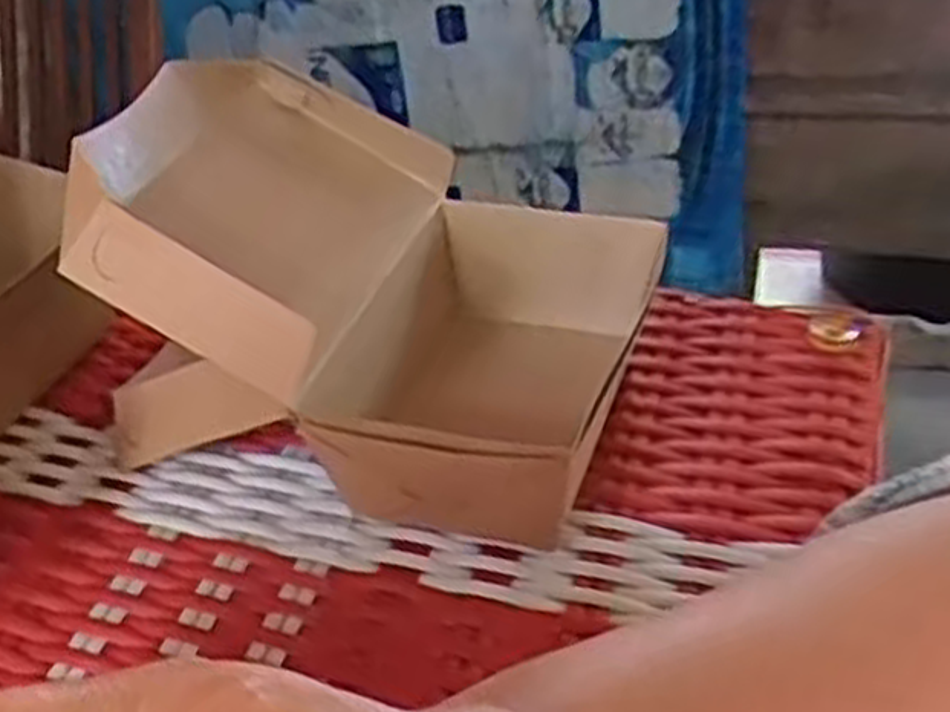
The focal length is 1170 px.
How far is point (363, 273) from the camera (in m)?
0.370
